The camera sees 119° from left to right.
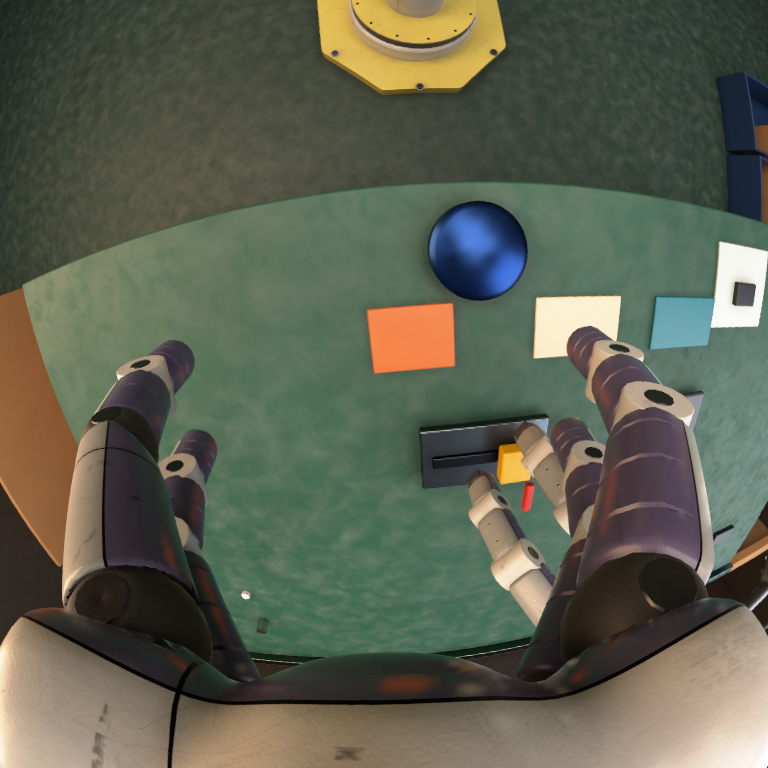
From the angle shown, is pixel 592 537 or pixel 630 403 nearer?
pixel 592 537

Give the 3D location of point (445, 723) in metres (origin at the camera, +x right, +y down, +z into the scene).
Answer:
(0.006, 0.033, 0.025)

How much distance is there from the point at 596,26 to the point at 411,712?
1.64 meters

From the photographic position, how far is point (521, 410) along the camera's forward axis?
0.48 metres

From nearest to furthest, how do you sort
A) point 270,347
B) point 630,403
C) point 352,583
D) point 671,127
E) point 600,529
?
1. point 600,529
2. point 630,403
3. point 270,347
4. point 352,583
5. point 671,127

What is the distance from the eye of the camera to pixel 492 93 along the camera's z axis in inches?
34.08

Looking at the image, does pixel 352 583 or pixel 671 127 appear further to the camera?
pixel 671 127

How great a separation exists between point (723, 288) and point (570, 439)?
510mm

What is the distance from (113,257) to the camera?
14.95 inches

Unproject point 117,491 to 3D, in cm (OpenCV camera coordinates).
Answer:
(-6.2, 2.5, 6.8)

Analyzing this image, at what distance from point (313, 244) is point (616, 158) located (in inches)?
47.40

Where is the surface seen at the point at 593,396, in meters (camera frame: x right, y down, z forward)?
(0.098, 0.006, 0.155)

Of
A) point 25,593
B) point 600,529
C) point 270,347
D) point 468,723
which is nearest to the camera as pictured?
point 468,723

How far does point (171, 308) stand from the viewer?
1.360 ft

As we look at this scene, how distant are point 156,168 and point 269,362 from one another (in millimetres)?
1049

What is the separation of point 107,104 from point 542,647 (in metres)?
1.67

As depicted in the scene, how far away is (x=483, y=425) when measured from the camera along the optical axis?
469 millimetres

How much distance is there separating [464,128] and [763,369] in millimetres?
1019

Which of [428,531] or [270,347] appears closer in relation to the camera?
[270,347]

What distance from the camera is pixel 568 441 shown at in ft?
0.63

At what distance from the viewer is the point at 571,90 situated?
0.84m

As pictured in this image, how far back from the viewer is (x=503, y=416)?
1.599 ft

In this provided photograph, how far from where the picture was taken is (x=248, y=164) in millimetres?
956
